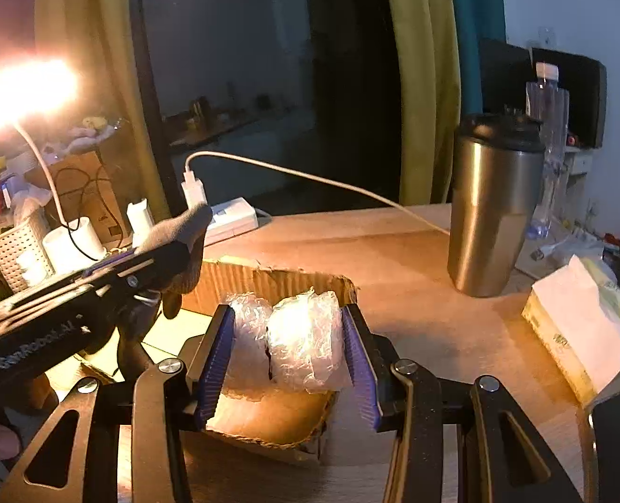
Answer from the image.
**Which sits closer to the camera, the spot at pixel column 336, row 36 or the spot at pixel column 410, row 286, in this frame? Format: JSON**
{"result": "spot at pixel column 410, row 286"}

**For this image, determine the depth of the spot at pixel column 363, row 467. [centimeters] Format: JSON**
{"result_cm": 15.0}

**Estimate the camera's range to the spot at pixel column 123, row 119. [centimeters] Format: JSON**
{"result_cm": 40.8}

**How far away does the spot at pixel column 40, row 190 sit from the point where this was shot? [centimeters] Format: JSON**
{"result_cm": 30.3}

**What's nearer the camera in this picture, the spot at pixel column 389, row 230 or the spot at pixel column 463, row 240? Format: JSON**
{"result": "spot at pixel column 463, row 240"}

